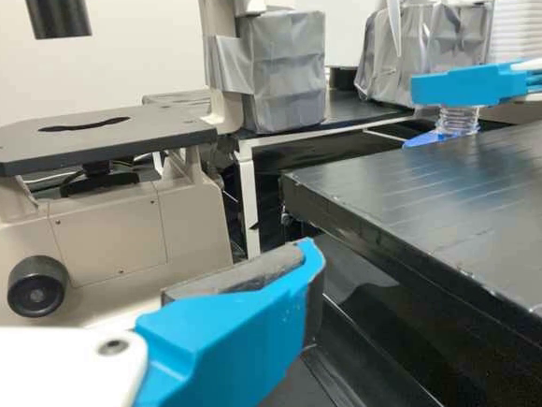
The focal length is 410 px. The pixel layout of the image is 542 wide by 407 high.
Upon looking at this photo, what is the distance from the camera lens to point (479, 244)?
0.174 meters

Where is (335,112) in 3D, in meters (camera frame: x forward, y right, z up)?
(0.503, 0.080, 0.112)

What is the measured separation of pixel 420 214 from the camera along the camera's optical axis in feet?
0.677

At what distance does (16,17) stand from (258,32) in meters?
0.786

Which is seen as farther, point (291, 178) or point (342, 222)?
point (291, 178)

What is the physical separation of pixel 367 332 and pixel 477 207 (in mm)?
146

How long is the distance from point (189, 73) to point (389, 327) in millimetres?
907

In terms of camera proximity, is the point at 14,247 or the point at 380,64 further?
the point at 380,64

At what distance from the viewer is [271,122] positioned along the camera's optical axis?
0.411 m

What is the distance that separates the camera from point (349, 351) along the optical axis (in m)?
0.312

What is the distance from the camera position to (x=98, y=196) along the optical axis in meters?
0.370

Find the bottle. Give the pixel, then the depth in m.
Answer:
[456, 120], 0.373 m

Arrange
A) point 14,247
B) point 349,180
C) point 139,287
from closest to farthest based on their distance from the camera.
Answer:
point 349,180 < point 14,247 < point 139,287

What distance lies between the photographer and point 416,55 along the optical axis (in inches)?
17.86

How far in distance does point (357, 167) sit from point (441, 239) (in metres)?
0.111

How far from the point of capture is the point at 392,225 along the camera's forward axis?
197 millimetres

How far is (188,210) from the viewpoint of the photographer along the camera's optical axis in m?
0.390

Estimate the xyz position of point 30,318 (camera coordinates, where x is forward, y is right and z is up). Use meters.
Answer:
(0.350, -0.206, -0.099)
